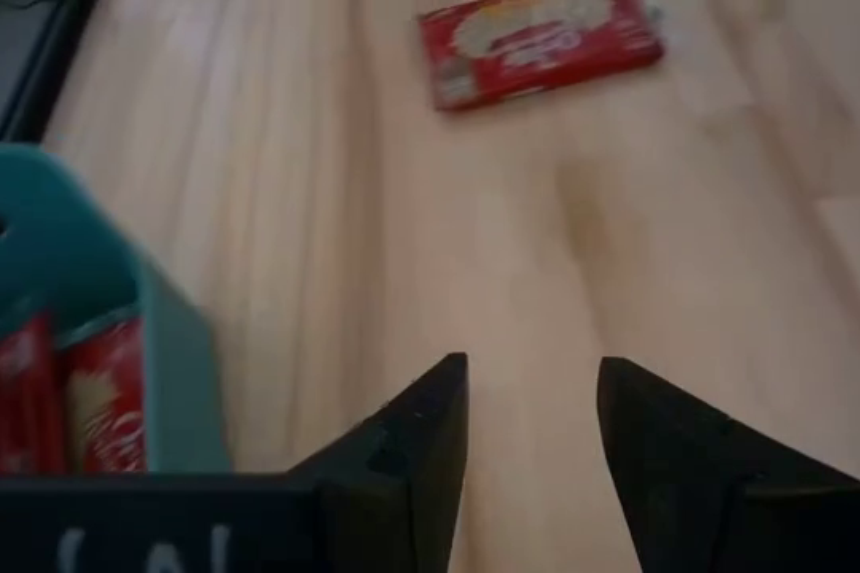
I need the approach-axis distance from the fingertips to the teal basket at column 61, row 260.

15.3 centimeters

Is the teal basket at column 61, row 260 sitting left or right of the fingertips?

Left

